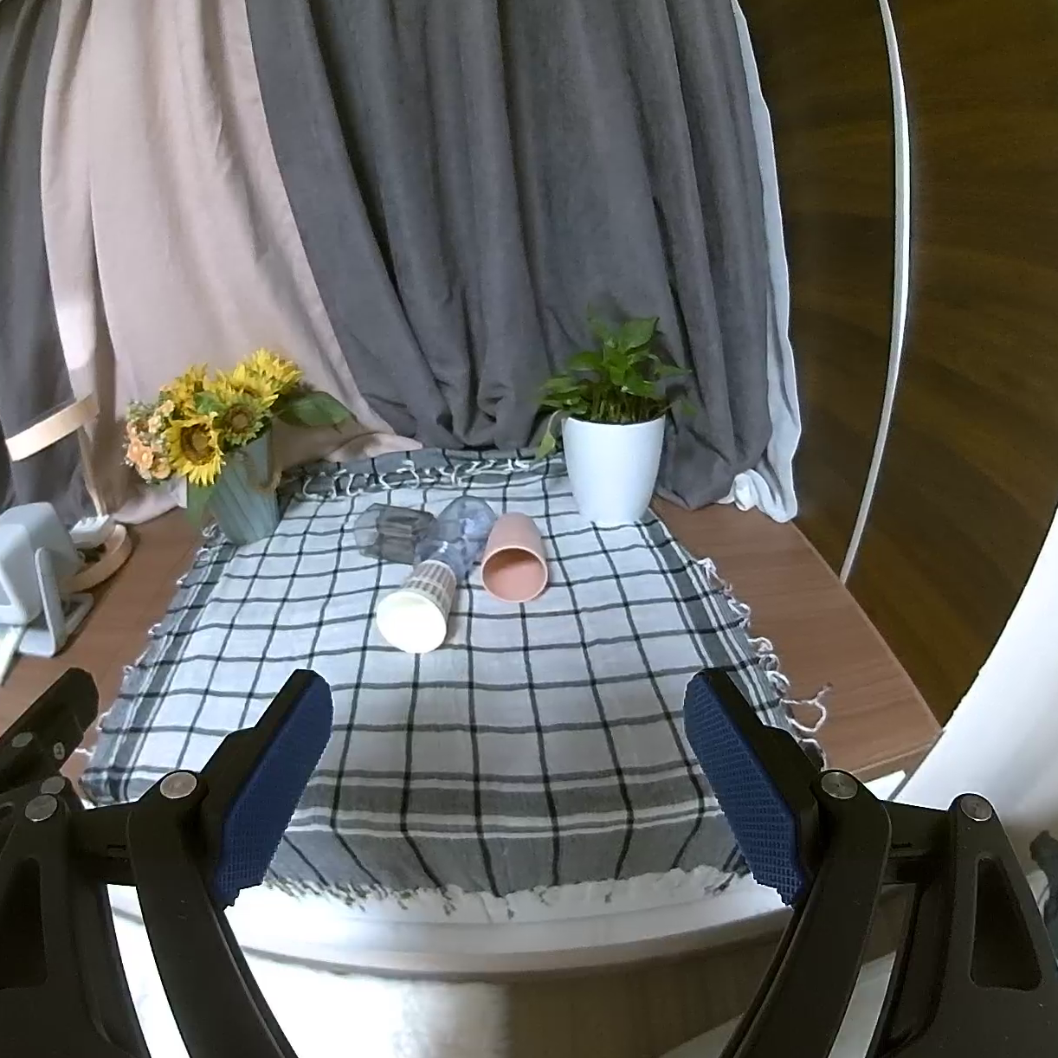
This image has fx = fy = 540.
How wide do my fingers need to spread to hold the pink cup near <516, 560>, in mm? 72 millimeters.
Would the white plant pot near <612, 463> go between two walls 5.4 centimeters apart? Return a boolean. False
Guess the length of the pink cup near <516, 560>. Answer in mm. 108 millimeters.
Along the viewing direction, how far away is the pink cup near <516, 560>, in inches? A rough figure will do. 24 inches.
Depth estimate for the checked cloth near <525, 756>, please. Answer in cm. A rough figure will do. 43 centimeters.
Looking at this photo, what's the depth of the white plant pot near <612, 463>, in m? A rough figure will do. 0.67 meters.
